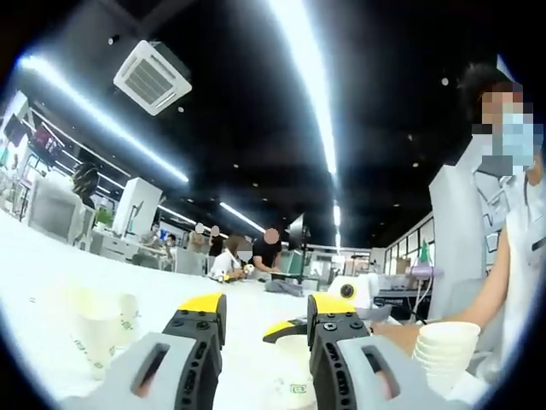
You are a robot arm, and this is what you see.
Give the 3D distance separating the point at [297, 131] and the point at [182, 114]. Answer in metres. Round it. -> 1.70 metres.
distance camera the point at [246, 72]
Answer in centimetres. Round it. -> 150 centimetres.
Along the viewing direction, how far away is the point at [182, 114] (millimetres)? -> 2128 millimetres.
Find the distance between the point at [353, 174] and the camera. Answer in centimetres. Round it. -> 290 centimetres.
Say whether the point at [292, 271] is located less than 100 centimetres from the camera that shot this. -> No.
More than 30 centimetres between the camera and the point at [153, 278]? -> Yes.
